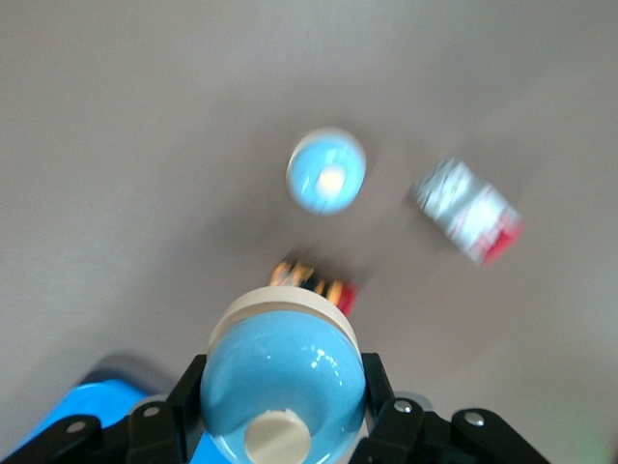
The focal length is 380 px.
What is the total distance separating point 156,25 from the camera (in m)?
0.27

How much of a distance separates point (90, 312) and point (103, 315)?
0.043 ft

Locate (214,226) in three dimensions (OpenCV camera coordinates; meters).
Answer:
(-0.087, -0.006, 0.338)

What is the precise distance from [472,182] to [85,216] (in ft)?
1.07

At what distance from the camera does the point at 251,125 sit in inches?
11.98

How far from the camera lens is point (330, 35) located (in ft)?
0.92

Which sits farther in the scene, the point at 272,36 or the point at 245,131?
the point at 245,131

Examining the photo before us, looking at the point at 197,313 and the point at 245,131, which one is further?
the point at 197,313

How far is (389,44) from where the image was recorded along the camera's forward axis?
0.28 m

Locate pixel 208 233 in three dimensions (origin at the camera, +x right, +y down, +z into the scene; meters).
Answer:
(-0.094, 0.000, 0.341)

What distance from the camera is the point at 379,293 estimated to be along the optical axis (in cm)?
37.3

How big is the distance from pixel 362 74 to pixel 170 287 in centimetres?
26.0

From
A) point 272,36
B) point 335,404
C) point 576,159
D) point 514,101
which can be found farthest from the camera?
point 576,159

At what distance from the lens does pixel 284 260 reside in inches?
13.94

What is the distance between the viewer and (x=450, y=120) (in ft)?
1.01

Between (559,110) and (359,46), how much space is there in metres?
0.18

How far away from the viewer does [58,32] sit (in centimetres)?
27.2

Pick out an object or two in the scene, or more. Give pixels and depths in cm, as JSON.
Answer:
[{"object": "blue bell", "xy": [282, 388], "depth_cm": 11.1}]
